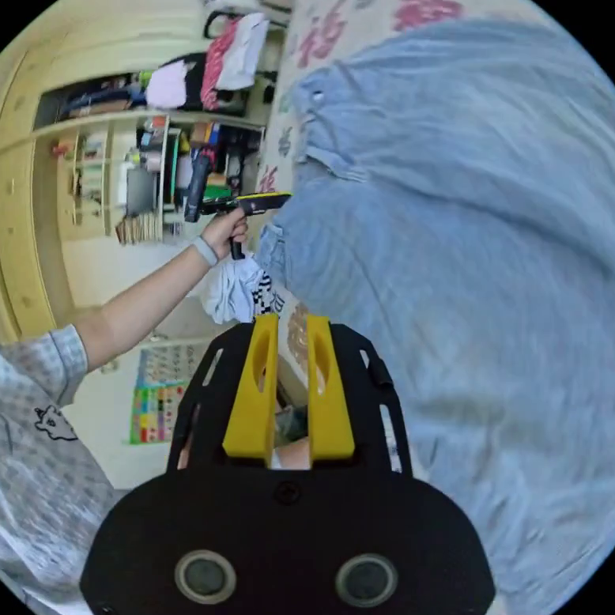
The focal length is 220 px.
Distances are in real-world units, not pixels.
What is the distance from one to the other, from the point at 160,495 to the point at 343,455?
5.2 cm

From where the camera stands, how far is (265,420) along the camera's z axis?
65mm

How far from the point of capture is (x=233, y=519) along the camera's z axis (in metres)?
0.03

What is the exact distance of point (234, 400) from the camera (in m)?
0.07

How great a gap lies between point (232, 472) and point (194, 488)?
0.01 metres

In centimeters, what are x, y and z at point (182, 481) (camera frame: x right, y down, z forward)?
(-3.1, 4.3, 4.0)

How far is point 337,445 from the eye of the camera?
5.9 cm

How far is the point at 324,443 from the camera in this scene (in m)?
0.06

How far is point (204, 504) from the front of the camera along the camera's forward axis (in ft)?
0.12

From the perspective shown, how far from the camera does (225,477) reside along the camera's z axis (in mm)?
43

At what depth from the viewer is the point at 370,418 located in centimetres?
6.8

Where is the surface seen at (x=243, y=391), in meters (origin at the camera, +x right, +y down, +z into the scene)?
(-0.022, 0.030, 0.074)

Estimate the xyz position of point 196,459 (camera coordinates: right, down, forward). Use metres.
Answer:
(-0.032, 0.044, 0.051)

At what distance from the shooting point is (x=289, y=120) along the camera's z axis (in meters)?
0.56

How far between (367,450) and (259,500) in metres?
0.03
